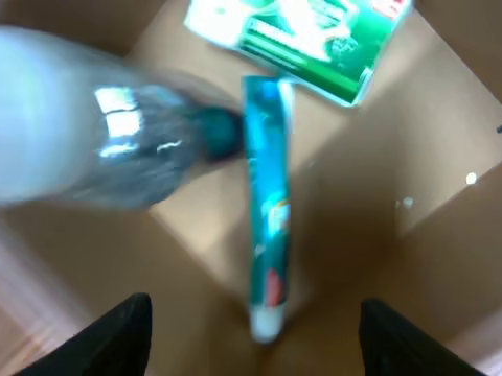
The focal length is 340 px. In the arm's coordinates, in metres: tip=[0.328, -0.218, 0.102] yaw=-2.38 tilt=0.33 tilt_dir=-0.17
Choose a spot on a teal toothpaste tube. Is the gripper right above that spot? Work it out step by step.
Teal toothpaste tube: pixel (268, 198)
Where the gripper would land: (289, 223)
Offset right in the image ≈ -0.011 m
Offset up in the image ≈ 0.015 m
Image right, in the arm's axes = (cos(yaw), sin(yaw)) = (cos(-2.38), sin(-2.38)) = (-0.724, -0.690)
Image up, in the arm's axes = (-sin(yaw), cos(yaw)) = (0.690, -0.724)
Move = offset right × image right + offset up × image up = -0.011 × (-0.724, -0.690) + 0.015 × (0.690, -0.724) = (0.018, -0.003) m
New position = tip + move = (0.328, -0.218) + (0.018, -0.003) = (0.346, -0.221) m
Distance to move = √(0.018² + (-0.003)²) = 0.018 m
Lined up (within 0.02 m)? 0.018 < 0.02, so yes
